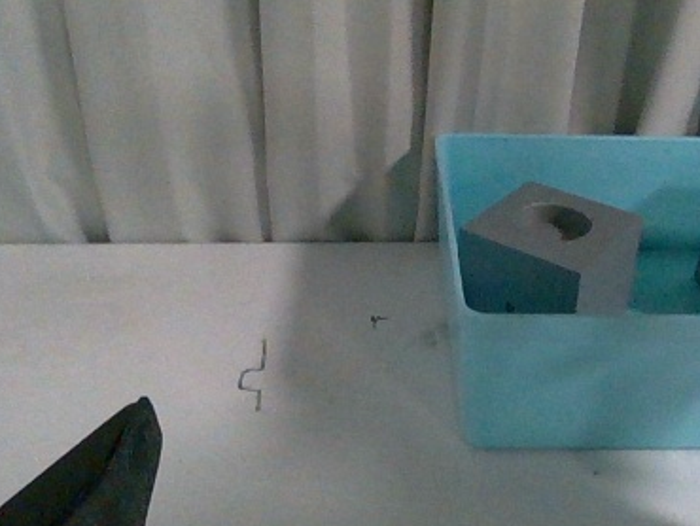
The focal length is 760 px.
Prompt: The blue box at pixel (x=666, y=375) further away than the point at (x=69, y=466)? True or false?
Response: true

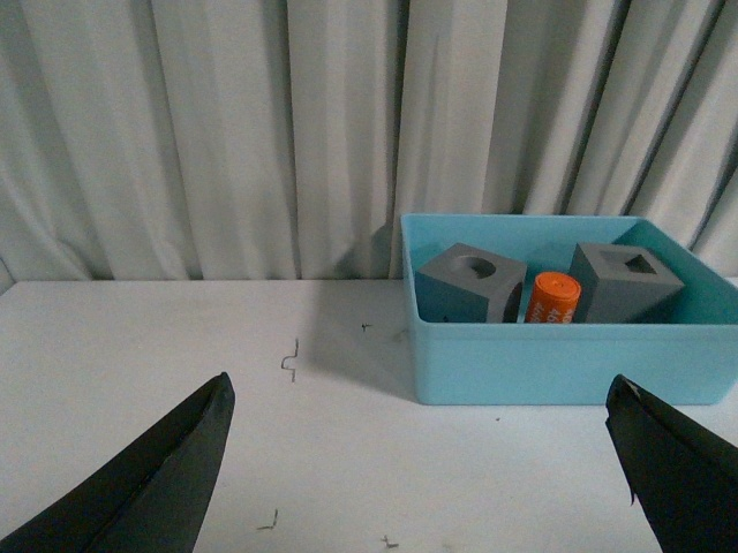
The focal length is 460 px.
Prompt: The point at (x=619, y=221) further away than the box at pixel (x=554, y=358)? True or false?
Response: true

